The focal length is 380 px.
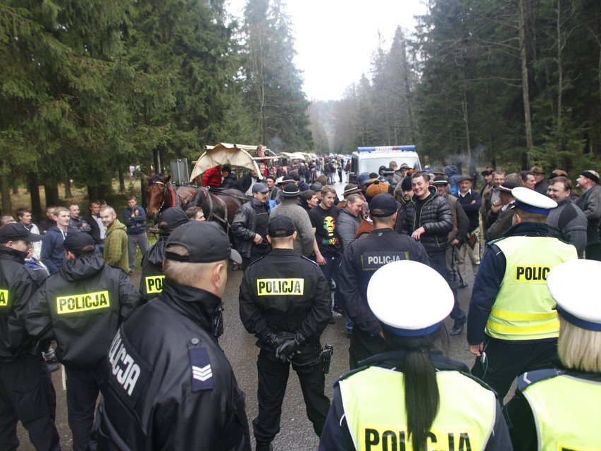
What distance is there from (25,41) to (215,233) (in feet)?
28.7

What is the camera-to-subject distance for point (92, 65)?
9.03 m

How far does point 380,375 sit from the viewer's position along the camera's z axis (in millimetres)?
1496

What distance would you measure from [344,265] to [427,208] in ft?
7.50

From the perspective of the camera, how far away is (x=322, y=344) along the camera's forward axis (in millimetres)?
5467

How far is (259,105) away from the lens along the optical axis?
3818 cm

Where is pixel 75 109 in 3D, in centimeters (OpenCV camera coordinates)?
(-552, -284, 925)

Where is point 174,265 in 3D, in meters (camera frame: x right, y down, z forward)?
(-0.60, 0.19, 1.80)

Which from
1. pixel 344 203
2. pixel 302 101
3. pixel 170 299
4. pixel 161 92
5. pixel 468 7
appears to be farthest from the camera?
pixel 302 101

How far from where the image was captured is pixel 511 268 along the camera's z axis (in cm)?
292

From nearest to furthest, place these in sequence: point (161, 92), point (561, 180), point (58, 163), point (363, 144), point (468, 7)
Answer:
point (561, 180)
point (58, 163)
point (161, 92)
point (468, 7)
point (363, 144)

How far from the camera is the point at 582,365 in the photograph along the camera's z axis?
149cm

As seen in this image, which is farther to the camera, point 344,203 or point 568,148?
point 568,148

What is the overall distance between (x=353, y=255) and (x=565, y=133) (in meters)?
18.7

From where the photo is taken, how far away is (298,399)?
425cm

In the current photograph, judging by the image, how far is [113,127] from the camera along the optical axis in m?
9.67

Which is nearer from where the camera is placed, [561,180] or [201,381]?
[201,381]

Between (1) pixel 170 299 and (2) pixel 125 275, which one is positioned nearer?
(1) pixel 170 299

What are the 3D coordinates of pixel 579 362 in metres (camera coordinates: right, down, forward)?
(1.09, 0.53, 1.50)

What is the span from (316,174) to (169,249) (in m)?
26.8

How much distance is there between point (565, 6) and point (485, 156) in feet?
40.6

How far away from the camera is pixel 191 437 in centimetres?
147

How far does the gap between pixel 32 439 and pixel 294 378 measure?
8.79 ft
